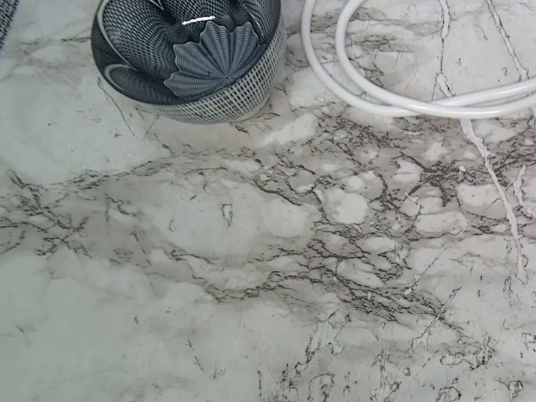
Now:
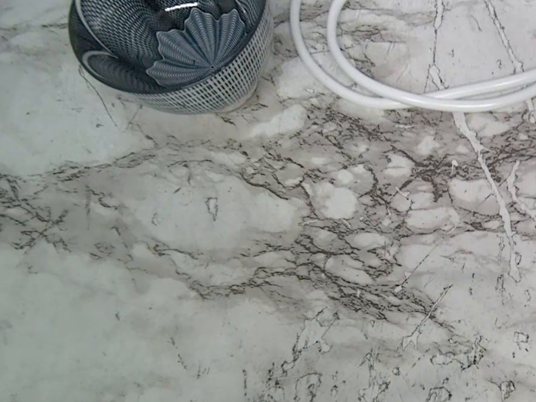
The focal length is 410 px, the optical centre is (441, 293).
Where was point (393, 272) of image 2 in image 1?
[403, 275]
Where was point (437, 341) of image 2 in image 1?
[446, 342]
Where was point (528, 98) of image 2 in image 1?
[534, 104]
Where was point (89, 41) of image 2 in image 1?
[111, 55]
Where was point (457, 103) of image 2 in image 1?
[464, 110]
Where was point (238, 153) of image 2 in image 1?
[251, 161]
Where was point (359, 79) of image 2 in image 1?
[368, 88]
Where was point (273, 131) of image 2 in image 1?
[285, 139]
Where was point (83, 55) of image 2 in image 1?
[105, 68]
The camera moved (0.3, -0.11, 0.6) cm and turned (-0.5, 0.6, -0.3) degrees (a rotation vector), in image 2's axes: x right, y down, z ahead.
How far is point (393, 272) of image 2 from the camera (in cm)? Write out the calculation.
Same point in image 1: (403, 275)
Lens distortion: small
With the camera's turn undone = (403, 275) rotated by (0.5, -0.6, 0.3) degrees = (399, 271)
Shift in x = 399 − 393 = 6 px, too small to triangulate
Depth by eye ≈ 24.7 cm
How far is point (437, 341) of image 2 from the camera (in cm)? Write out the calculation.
Same point in image 1: (446, 342)
Lens distortion: small
With the camera's turn undone = (446, 342) rotated by (0.5, -0.6, 0.3) degrees = (441, 338)
Shift in x = 441 − 437 = 4 px, too small to triangulate
Depth by eye ≈ 23.6 cm
